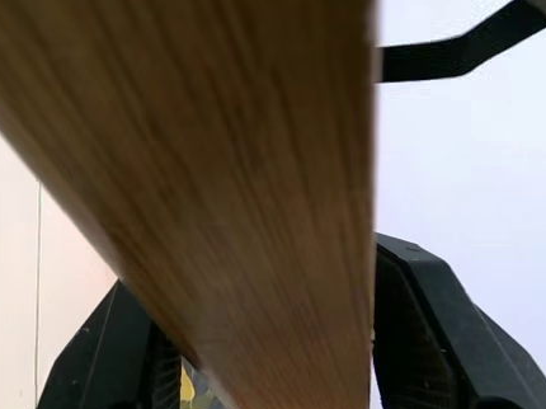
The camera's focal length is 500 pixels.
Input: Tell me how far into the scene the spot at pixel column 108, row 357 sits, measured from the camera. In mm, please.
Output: 62
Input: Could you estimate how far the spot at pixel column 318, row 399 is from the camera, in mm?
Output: 82
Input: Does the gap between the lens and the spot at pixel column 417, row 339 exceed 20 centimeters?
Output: No.
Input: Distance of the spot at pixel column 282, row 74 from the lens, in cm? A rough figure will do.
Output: 4
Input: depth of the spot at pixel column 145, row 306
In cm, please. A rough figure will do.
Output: 6
